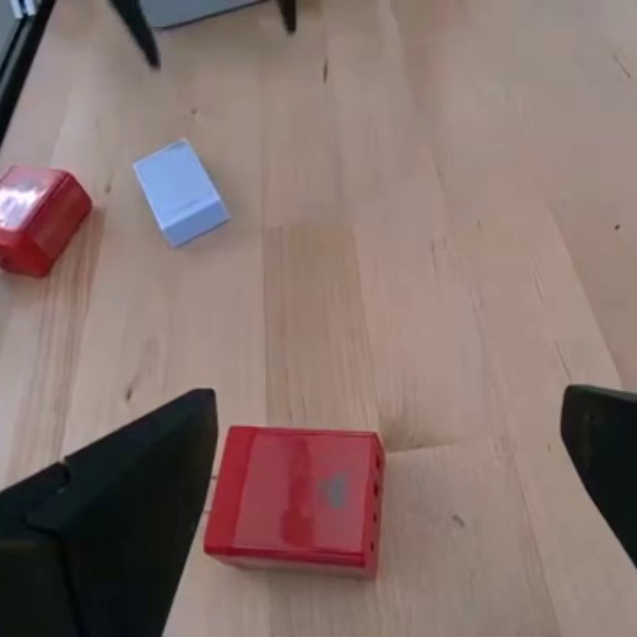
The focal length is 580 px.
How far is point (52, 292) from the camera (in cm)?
30.6
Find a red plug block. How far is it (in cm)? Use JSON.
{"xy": [23, 222], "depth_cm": 29.9}
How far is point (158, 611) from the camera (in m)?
0.081
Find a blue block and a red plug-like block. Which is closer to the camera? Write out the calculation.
Blue block: pixel (190, 211), depth ≈ 29.6 cm
Red plug-like block: pixel (296, 503), depth ≈ 19.1 cm
Compare the depths: 19.1 < 29.6
Closer to the camera: red plug-like block
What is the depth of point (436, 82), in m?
0.340
